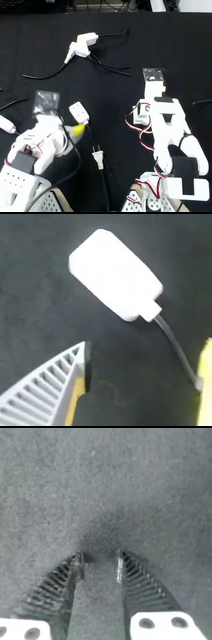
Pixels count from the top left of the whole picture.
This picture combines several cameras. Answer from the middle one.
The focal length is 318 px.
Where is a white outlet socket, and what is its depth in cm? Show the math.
Pixel: (116, 285)
Edges: (81, 243), (157, 314)
Size in pixels = √((157 − 81)² + (314 − 243)²) = 104 px
Real size ≈ 6.1 cm
Depth = focal length × real size / size in pixels = 318 × 6.1 / 104 = 18.7 cm
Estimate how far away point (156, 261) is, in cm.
21.0
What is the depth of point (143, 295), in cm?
18.4
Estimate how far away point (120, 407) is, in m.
0.184
